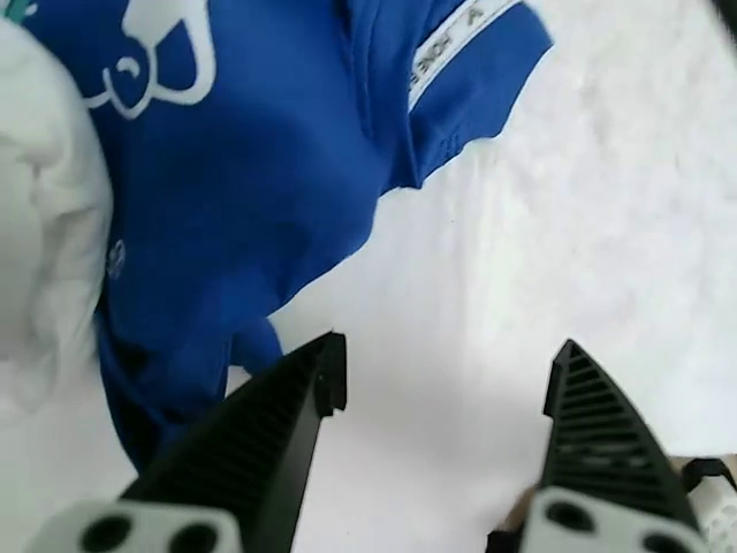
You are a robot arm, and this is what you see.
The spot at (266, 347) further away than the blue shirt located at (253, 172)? Yes.
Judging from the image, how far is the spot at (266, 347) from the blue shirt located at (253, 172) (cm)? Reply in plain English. Close to 9.9 centimeters.
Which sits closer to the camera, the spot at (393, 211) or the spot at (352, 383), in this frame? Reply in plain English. The spot at (393, 211), it seems.
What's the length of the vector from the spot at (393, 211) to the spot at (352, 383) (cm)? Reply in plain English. My estimate is 8.4 centimeters.
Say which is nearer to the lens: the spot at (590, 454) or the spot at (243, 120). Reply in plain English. The spot at (590, 454).
